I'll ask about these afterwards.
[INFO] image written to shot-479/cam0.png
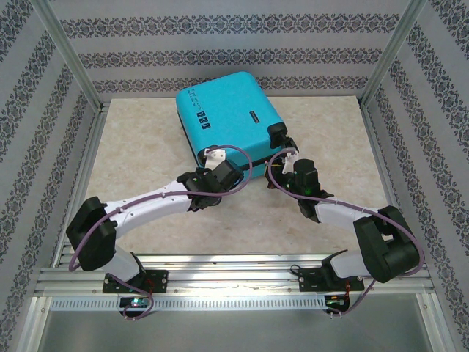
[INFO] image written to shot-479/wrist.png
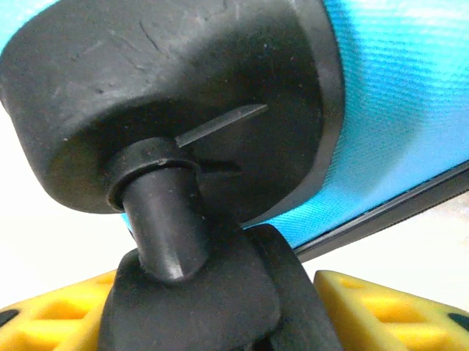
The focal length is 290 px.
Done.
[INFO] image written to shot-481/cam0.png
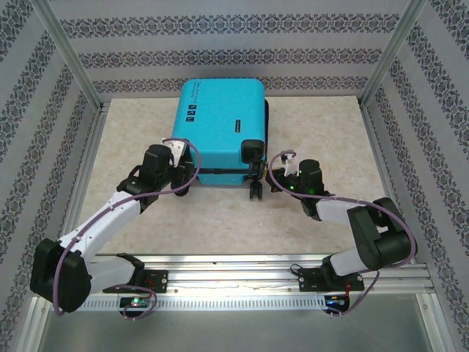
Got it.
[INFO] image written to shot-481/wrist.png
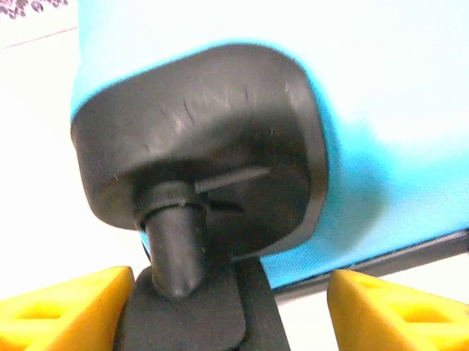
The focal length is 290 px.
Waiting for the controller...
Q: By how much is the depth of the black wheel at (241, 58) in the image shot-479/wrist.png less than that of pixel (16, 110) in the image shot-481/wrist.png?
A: 312 mm
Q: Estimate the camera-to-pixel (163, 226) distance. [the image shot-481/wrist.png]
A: 72 mm
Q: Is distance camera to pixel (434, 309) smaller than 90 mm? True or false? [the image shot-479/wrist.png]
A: True
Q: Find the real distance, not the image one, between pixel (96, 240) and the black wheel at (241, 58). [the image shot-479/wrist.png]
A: 248 mm
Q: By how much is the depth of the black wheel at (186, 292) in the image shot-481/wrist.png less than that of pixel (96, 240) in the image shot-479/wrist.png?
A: 187 mm
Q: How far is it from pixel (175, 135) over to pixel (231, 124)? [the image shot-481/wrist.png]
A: 13 mm
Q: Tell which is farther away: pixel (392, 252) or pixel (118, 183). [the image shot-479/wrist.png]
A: Pixel (392, 252)
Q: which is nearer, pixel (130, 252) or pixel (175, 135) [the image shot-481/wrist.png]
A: Pixel (175, 135)
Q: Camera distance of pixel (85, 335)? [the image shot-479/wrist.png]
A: 55 mm
